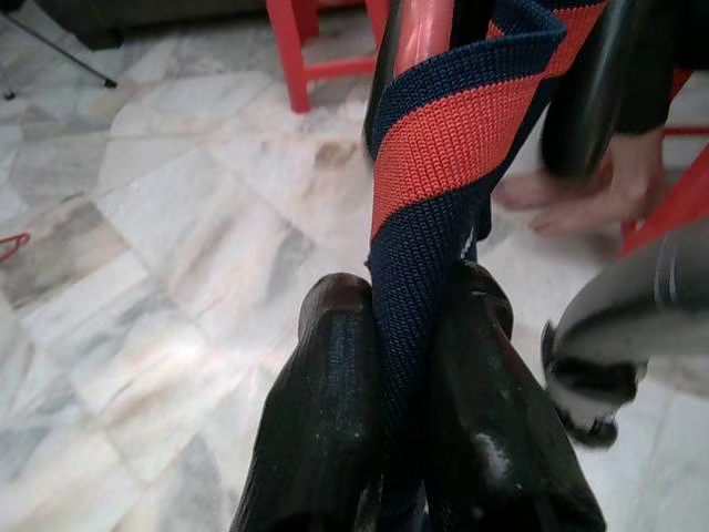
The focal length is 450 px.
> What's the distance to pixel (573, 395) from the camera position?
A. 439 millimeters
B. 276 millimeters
A
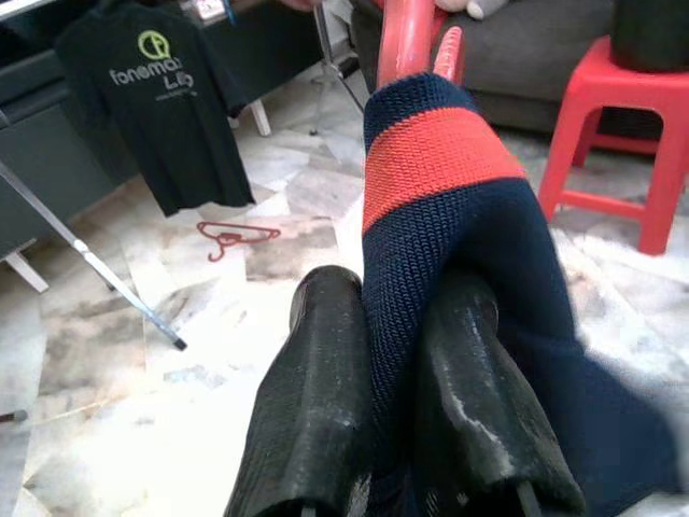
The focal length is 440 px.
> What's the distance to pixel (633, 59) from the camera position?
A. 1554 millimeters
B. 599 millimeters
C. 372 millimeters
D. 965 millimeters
D
